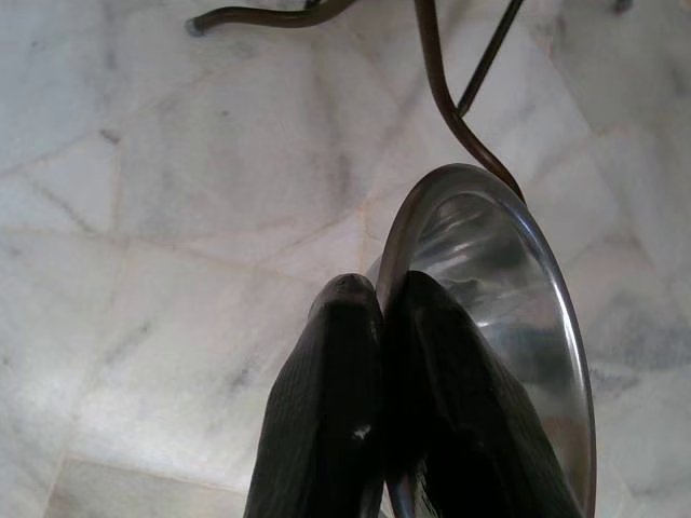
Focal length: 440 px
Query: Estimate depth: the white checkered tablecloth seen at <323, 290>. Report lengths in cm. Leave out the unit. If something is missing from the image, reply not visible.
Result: not visible
Query: Give the pixel coordinates of the steel bowl. If something is missing from the image, reply not visible.
Result: <507, 325>
